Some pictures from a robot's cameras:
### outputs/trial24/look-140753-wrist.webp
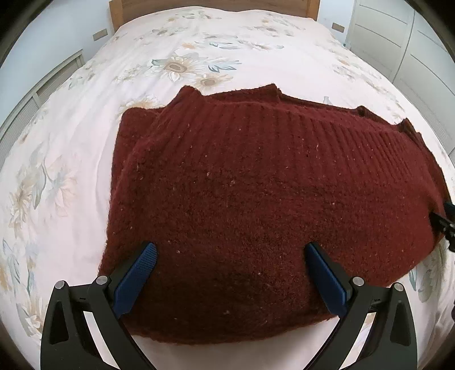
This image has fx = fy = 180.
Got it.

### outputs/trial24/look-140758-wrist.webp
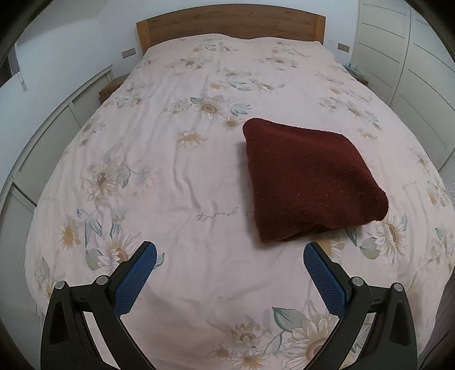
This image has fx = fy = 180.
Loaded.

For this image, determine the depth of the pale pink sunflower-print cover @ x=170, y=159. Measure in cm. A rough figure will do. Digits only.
35
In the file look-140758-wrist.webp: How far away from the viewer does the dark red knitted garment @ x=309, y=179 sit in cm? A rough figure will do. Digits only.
25
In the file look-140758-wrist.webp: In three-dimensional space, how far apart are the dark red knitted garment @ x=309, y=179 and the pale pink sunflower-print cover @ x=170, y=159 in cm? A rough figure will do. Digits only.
27
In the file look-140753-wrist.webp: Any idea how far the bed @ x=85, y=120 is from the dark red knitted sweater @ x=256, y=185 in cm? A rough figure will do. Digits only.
29
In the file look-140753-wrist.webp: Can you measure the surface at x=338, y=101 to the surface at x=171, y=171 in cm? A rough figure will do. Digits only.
29
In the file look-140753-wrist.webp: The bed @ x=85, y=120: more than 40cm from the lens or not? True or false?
False.
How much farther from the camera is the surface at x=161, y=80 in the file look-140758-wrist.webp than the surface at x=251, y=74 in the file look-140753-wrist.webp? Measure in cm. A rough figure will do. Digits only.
44
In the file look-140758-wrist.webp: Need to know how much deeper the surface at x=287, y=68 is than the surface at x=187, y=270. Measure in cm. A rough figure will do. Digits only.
50
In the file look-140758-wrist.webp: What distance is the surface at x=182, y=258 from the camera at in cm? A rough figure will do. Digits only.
24
